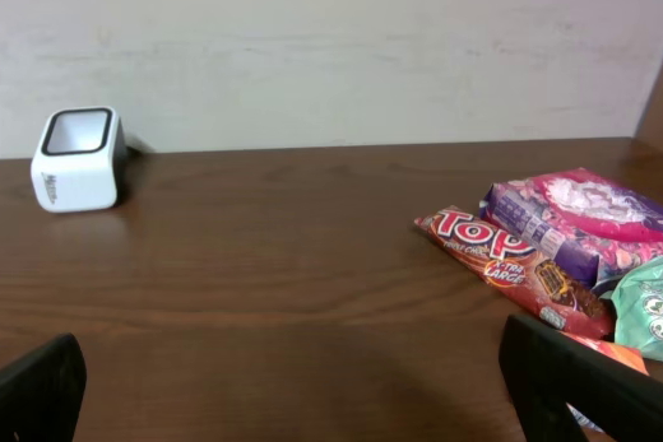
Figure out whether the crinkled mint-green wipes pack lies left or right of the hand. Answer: For the crinkled mint-green wipes pack, it's right.
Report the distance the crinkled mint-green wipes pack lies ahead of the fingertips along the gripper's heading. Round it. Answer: I'd say 15 cm.
